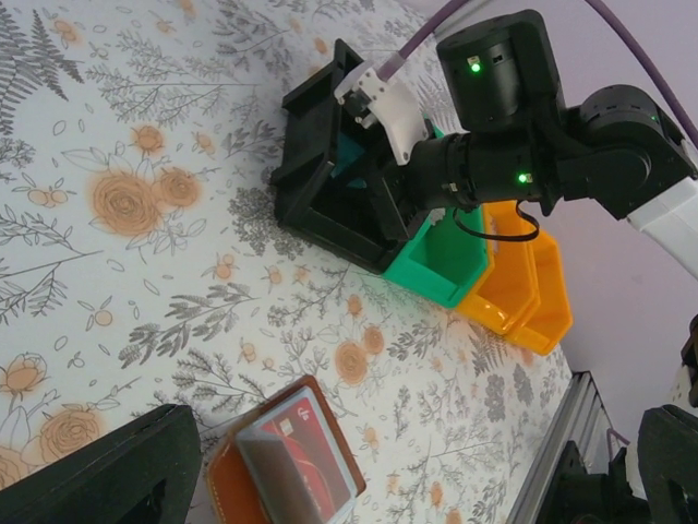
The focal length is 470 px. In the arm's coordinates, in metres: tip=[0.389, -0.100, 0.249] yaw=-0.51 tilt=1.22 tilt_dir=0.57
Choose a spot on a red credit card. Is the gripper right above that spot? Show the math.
Red credit card: at (295, 423)
Going straight down, the gripper lands at: (32, 496)
Error right in the image ≈ 0.142 m
Error up in the image ≈ 0.056 m
Image right, in the arm's axes = (cos(yaw), sin(yaw)) = (cos(-0.51), sin(-0.51)) = (0.873, -0.488)
Image up, in the arm's axes = (-sin(yaw), cos(yaw)) = (0.488, 0.873)
Move = error right · image right + error up · image up = 0.142 · (0.873, -0.488) + 0.056 · (0.488, 0.873) = (0.151, -0.020) m
Goal = tip + move = (0.389, -0.100) + (0.151, -0.020) = (0.540, -0.120) m
Distance to move = √(0.151² + (-0.020)²) = 0.152 m
Lined up (within 0.02 m)? 0.152 ≥ 0.02, so no
